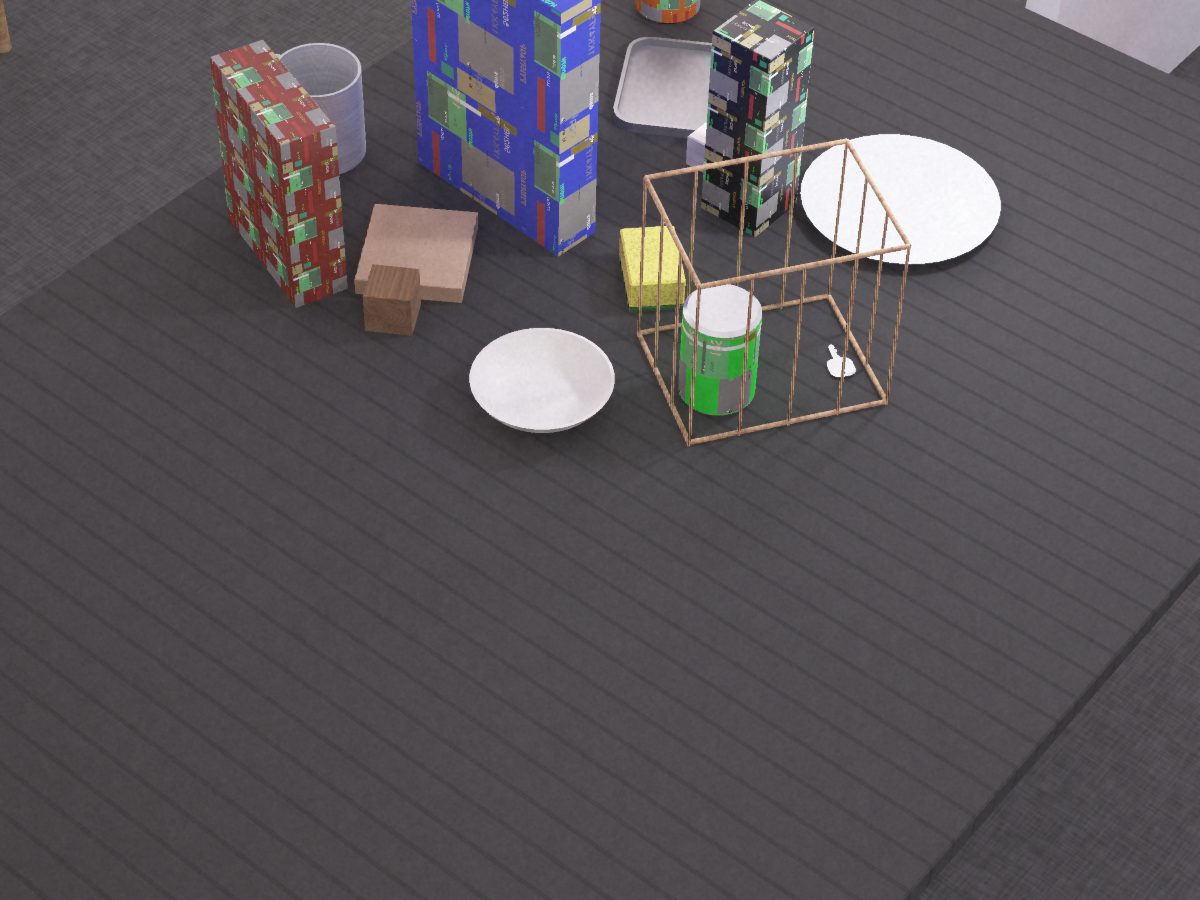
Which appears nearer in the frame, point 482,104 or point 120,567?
point 120,567

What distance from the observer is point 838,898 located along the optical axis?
6.385 ft

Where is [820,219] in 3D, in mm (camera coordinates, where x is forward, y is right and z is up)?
(2501, 227, 237)

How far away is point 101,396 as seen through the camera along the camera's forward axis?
2.322 m

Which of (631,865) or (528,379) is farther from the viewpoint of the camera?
(528,379)

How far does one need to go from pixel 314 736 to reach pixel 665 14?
3.454ft

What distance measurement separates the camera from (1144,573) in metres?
2.193

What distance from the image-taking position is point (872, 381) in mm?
2354

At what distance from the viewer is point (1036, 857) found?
292.2 centimetres

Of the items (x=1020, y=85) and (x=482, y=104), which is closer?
(x=482, y=104)

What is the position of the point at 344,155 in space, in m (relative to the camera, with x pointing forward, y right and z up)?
(2.544, -0.268, 0.309)

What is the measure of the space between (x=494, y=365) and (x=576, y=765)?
468 mm

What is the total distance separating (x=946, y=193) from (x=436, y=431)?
0.629 m

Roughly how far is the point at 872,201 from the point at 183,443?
30.18 inches

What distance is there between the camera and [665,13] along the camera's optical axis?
273.5 centimetres

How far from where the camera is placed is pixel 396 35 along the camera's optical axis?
4.030 meters

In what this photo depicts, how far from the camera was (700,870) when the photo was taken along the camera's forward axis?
196.2 cm
